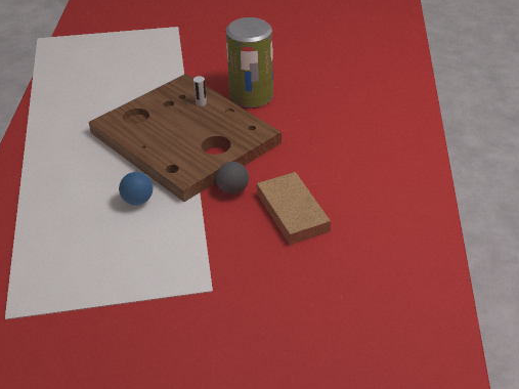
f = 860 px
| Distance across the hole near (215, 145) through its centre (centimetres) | 4.1 |
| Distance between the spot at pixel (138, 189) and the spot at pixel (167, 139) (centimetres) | 12.2 |
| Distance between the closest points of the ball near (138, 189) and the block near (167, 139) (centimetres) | 1.9 |
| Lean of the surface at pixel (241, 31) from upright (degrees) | 89 |
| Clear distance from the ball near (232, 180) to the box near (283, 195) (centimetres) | 1.1 |
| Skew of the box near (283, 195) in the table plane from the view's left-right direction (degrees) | 67 |
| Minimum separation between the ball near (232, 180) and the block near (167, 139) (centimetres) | 0.5 |
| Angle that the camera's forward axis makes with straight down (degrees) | 49 |
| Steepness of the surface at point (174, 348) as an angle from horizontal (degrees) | 0 |
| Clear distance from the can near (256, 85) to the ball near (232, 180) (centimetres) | 16.0 |
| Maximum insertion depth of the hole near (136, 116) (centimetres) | 1.1 |
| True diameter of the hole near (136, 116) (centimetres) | 3.7 |
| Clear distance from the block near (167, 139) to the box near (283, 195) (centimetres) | 5.4 |
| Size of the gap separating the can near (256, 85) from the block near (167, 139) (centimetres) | 1.6 |
